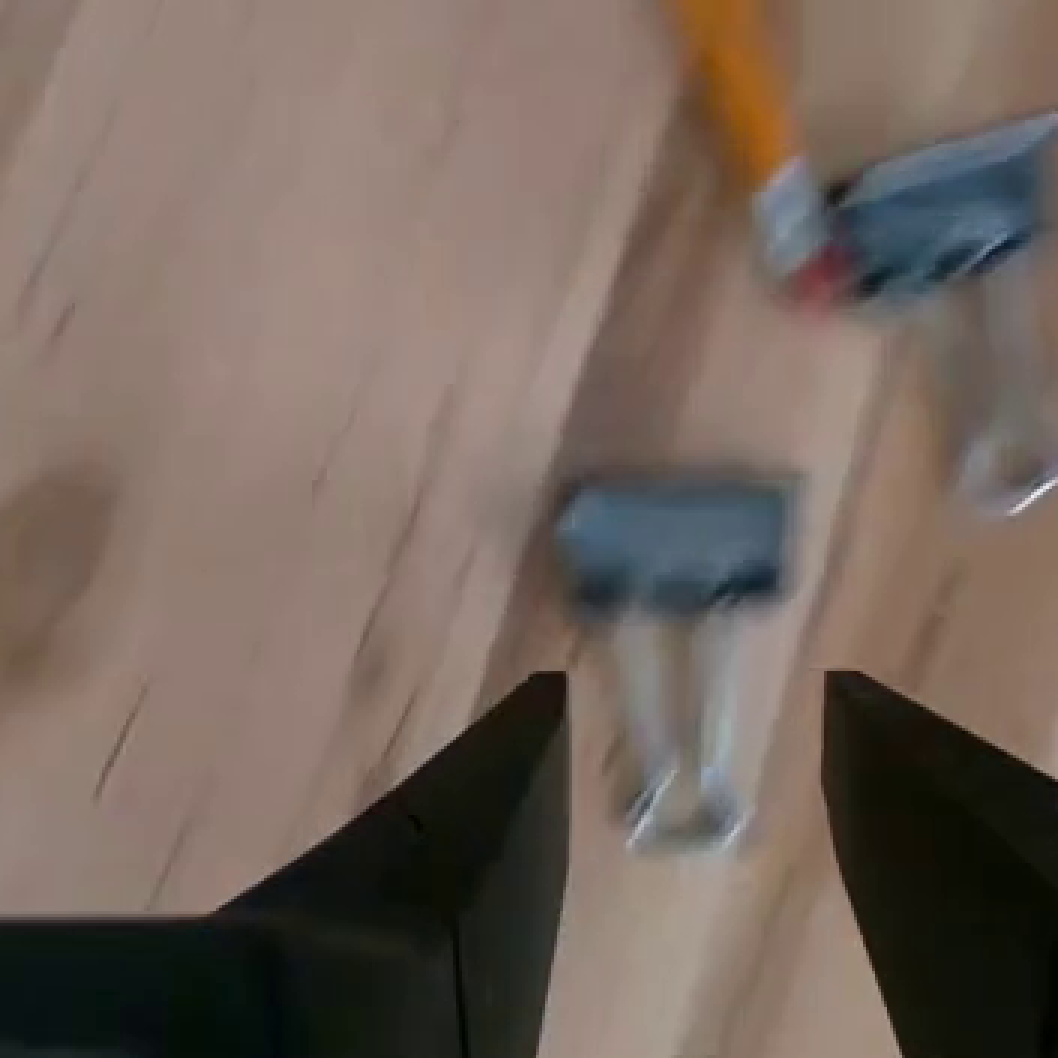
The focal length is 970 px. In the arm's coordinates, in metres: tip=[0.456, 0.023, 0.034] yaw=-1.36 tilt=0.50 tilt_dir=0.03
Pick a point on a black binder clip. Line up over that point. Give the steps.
Black binder clip: at (672, 552)
Spot straight below the gripper: (666, 697)
Offset right in the image: about 0.000 m
Offset up in the image: about 0.020 m
Image right, in the arm's axes = (cos(yaw), sin(yaw)) = (cos(-1.36), sin(-1.36)) = (0.209, -0.978)
Image up, in the arm's axes = (-sin(yaw), cos(yaw)) = (0.978, 0.209)
Move = offset right * image right + offset up * image up = 0.000 * (0.209, -0.978) + 0.020 * (0.978, 0.209) = (0.020, 0.004) m
New position = tip + move = (0.456, 0.023) + (0.020, 0.004) = (0.476, 0.027) m
Distance to move = sqrt(0.020^2 + 0.004^2) = 0.02040 m
Lined up to begin with (within 0.02 m)? 0.02040 >= 0.02, so no
